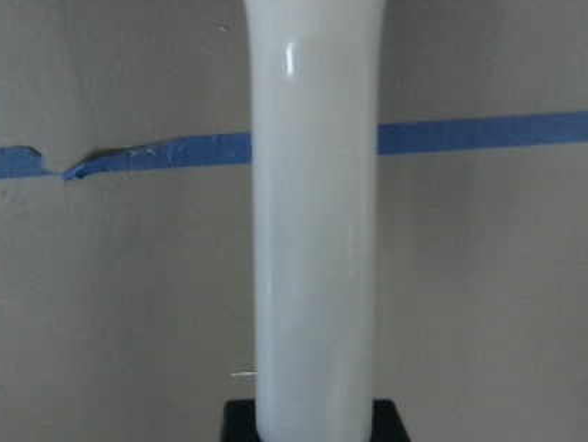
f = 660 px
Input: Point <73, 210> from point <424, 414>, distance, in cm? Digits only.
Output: 15.1
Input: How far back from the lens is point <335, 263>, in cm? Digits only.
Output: 13.4
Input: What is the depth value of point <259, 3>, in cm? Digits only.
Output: 12.7
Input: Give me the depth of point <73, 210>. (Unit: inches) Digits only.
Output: 7.6
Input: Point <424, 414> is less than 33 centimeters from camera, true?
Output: Yes.
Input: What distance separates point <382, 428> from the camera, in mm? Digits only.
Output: 144
